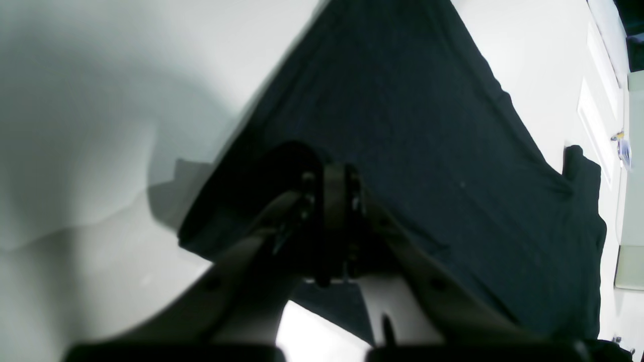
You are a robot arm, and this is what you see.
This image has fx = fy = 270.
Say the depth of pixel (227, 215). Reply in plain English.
It's about 17.0 cm away.
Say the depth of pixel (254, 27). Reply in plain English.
It's about 18.7 cm away.
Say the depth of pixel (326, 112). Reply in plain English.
It's about 21.5 cm away.
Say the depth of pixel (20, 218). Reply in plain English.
It's about 12.4 cm away.
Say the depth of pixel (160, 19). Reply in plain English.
It's about 15.8 cm away.
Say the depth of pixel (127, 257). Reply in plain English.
It's about 14.2 cm away.
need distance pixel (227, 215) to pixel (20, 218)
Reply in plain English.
Roughly 9.3 cm.
